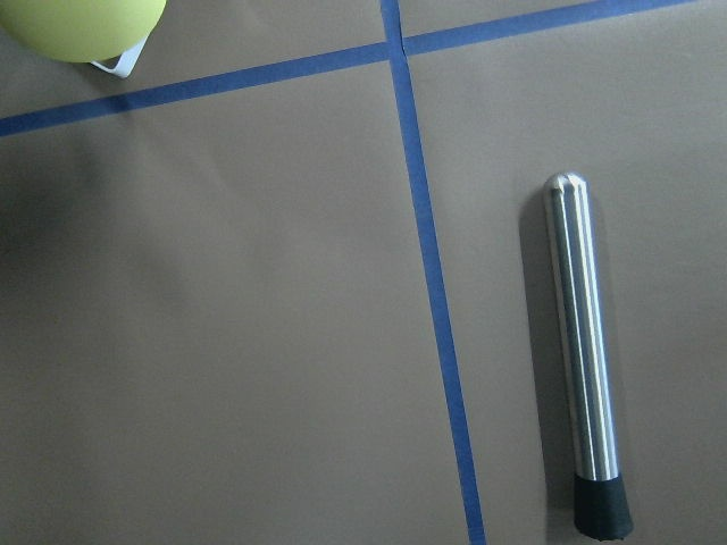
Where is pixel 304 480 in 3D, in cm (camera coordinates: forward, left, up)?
(32.8, 3.7, -12.7)

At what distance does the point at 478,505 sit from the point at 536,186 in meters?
0.197

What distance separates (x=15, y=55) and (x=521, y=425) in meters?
0.366

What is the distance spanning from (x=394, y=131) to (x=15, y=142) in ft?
0.722

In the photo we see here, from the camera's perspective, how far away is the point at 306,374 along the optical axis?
319 mm

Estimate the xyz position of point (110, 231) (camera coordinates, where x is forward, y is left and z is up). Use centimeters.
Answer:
(31.1, 14.9, 2.6)

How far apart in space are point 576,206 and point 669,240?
6.6cm

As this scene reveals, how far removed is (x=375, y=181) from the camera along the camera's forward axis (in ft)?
0.995

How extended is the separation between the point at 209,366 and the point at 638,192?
0.270 metres

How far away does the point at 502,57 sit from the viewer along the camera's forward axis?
0.960ft

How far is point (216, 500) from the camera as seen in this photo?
0.331 meters

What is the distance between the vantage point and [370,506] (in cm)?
32.9

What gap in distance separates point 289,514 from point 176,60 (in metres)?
0.279

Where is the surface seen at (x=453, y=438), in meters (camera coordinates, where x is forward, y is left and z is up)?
(0.322, -0.055, -0.099)

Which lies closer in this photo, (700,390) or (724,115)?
(724,115)

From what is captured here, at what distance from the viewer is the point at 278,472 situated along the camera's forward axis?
327 millimetres

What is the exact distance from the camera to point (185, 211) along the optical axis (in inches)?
12.14

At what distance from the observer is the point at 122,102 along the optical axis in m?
0.301

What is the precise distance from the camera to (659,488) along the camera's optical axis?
0.322m

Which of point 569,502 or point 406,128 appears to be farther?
point 569,502
